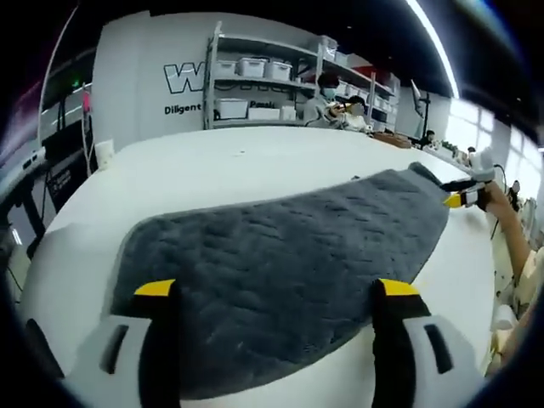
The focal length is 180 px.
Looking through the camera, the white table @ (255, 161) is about 0.39 m away.
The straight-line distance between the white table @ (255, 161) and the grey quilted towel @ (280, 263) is 0.30 m.
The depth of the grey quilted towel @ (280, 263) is 0.13 m.
